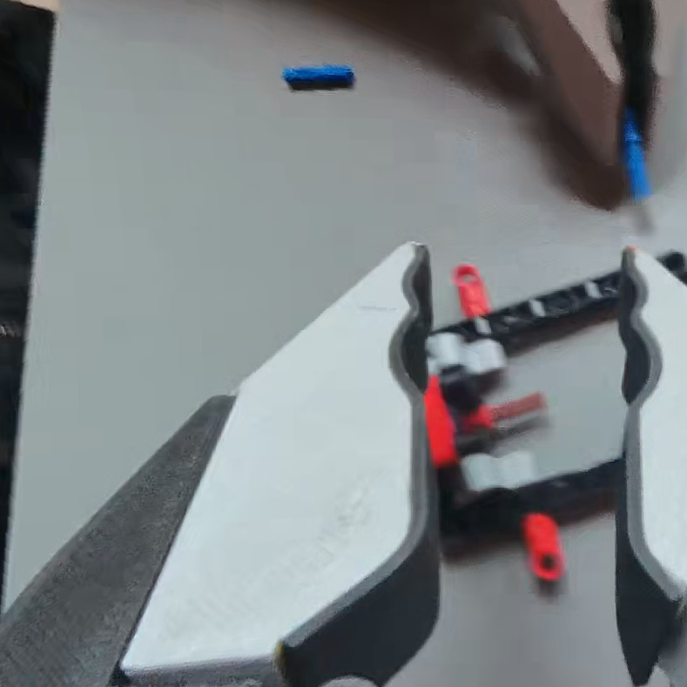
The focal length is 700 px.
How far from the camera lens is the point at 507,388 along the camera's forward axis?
0.193 metres

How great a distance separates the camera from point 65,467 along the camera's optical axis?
0.826 feet

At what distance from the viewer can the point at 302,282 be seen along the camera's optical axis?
0.756 ft

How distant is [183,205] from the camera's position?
0.846ft

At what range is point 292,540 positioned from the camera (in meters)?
0.079

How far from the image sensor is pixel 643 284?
0.111 metres

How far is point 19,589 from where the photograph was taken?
0.248 m

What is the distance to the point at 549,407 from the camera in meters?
0.186

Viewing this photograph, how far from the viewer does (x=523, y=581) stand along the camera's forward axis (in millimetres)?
179

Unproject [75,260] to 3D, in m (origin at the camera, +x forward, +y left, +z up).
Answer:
(0.272, 0.085, 0.029)
